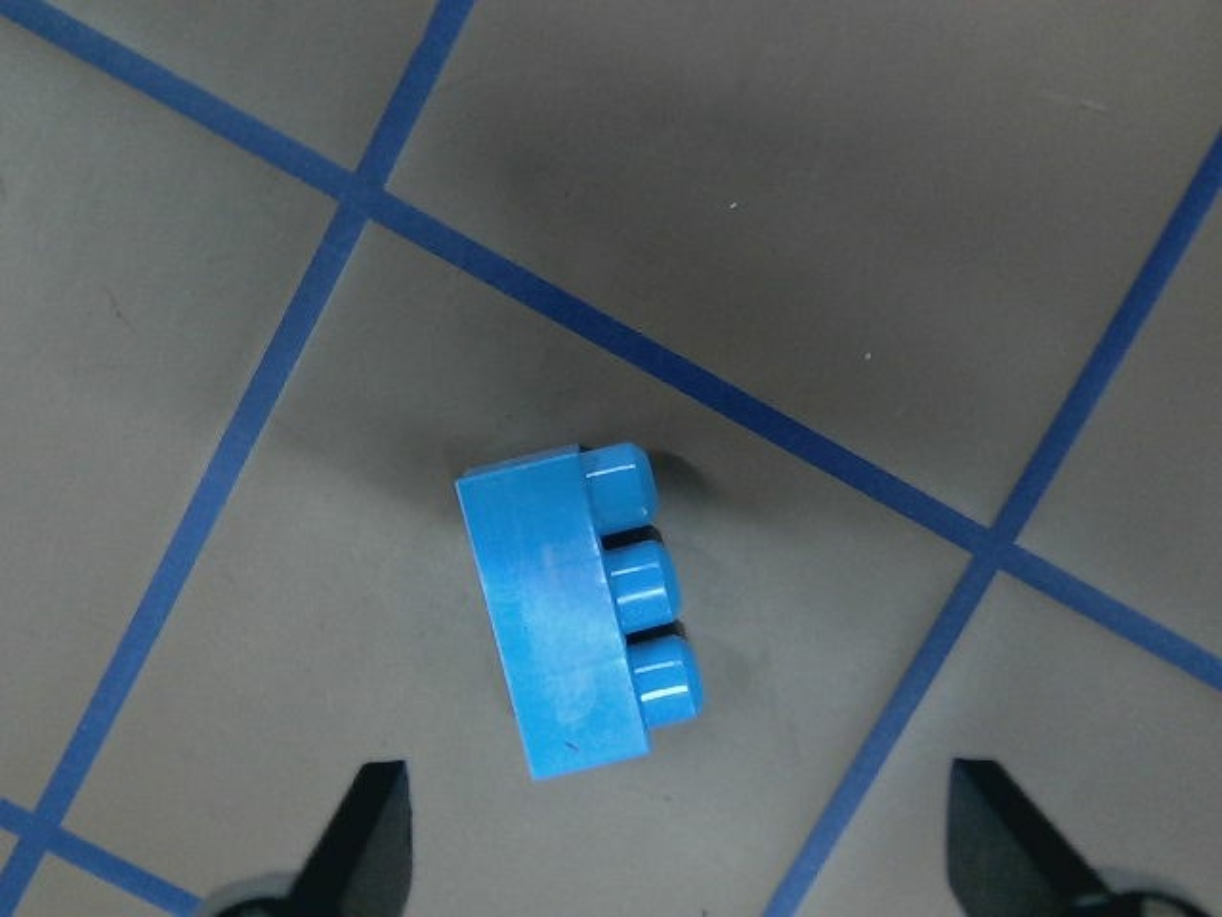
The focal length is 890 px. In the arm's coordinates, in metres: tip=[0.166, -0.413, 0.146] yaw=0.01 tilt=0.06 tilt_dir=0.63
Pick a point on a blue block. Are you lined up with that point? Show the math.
Blue block: pixel (566, 597)
Spot straight below the gripper: (644, 624)
Gap right in the image ≈ -0.024 m
Gap up in the image ≈ 0.010 m
Image right, in the arm's axes = (cos(yaw), sin(yaw)) = (cos(0.01), sin(0.01)) = (1.000, 0.010)
Image up, in the arm's axes = (-sin(yaw), cos(yaw)) = (-0.010, 1.000)
Move = gap right · image right + gap up · image up = -0.024 · (1.000, 0.010) + 0.010 · (-0.010, 1.000) = (-0.024, 0.010) m
Target = tip + move = (0.166, -0.413) + (-0.024, 0.010) = (0.142, -0.403) m
Length of the move = √((-0.024)² + 0.010²) = 0.026 m
Lined up (within 0.02 m)? 0.026 ≥ 0.02, so no
